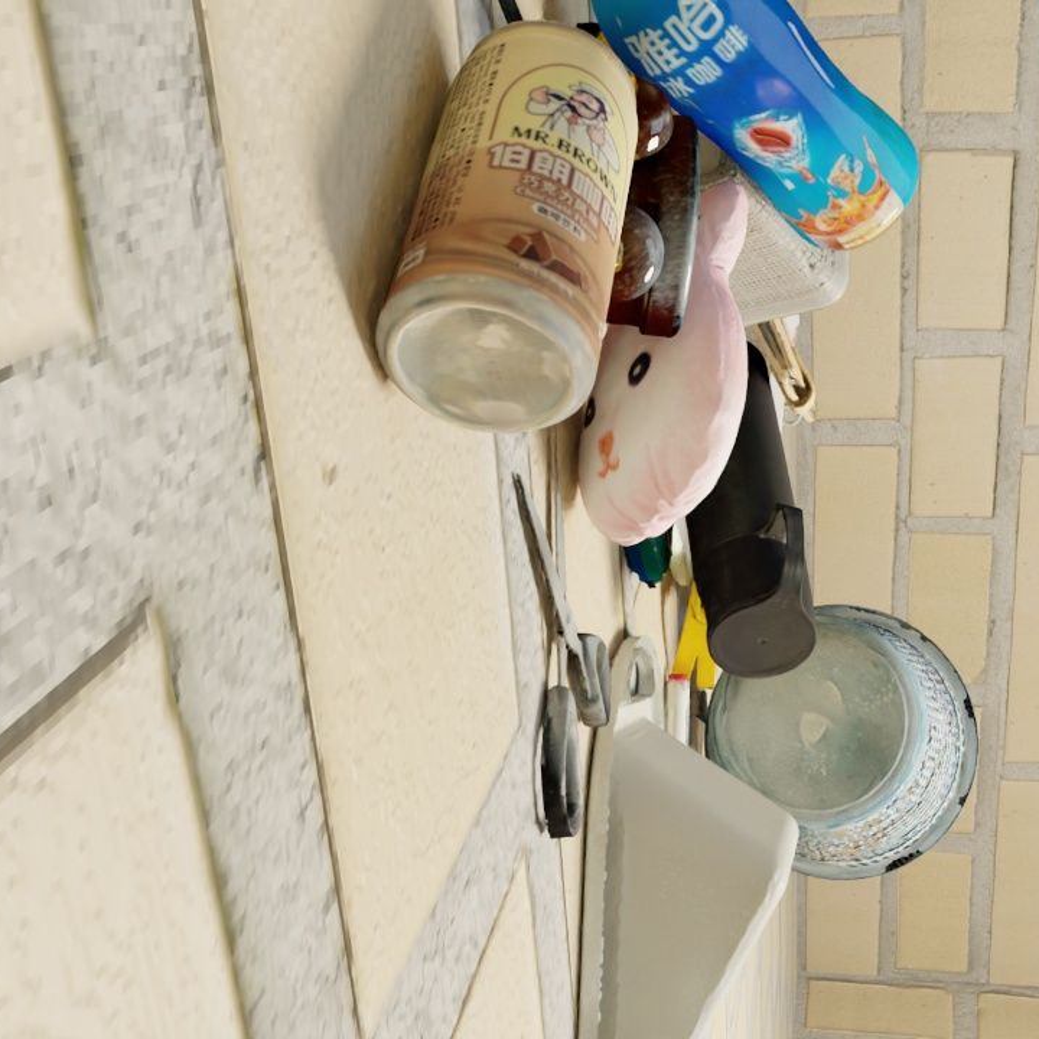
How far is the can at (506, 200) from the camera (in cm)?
37.4
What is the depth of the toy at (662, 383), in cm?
57.7
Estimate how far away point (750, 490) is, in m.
0.748
